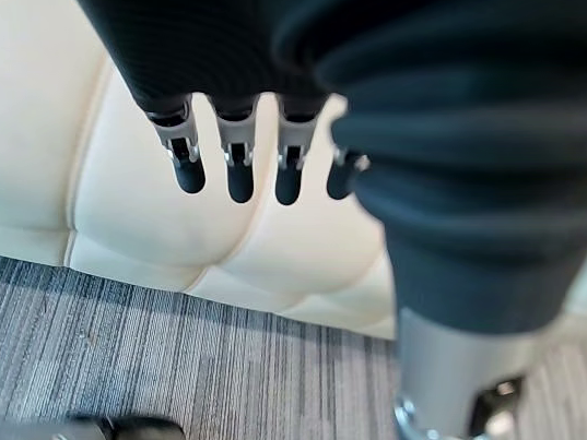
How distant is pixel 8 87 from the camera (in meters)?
0.25

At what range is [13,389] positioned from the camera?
18.79 inches

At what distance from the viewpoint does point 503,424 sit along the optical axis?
2.63 inches

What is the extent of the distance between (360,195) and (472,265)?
0.03m

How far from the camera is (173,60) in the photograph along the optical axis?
8.0 cm

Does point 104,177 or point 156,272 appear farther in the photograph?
point 156,272

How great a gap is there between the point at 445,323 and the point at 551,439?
154.2cm

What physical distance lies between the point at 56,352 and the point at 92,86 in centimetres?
44.7

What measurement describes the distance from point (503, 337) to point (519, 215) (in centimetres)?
2.3

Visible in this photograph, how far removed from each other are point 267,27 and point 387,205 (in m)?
0.04

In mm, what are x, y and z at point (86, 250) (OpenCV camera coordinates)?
(-254, 39, 422)

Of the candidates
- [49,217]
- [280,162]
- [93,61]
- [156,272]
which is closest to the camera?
[280,162]

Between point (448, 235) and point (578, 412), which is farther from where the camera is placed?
point (578, 412)

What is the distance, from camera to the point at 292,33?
0.06m

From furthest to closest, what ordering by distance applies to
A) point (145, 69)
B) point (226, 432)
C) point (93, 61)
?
1. point (226, 432)
2. point (93, 61)
3. point (145, 69)

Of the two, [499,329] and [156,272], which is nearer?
[499,329]

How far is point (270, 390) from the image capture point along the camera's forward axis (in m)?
0.66

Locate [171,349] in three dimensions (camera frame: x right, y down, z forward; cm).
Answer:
(-22.0, 23.4, 59.7)

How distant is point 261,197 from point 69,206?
174 mm

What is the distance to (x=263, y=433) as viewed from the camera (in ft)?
2.06

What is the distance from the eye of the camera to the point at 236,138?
163mm

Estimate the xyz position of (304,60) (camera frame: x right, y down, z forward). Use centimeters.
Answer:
(0.2, -3.0, 6.8)

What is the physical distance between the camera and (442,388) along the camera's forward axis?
6.7cm
